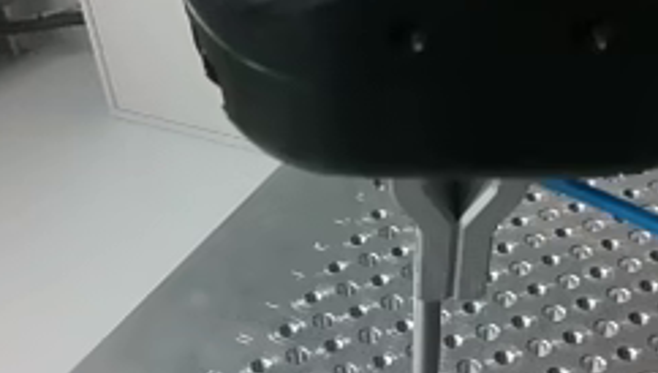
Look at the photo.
depth of the spot at (352, 284)	336mm
distance the spot at (120, 219) to the spot at (58, 328)	275mm
the spot at (300, 205) depth value	383mm
the spot at (188, 134) depth estimate	1766mm
the spot at (58, 328) depth from viewpoint	1334mm
the spot at (120, 219) camera distance	1551mm
the spot at (382, 289) range from camera	331mm
measured distance the spot at (188, 134) to the spot at (382, 289)	1476mm
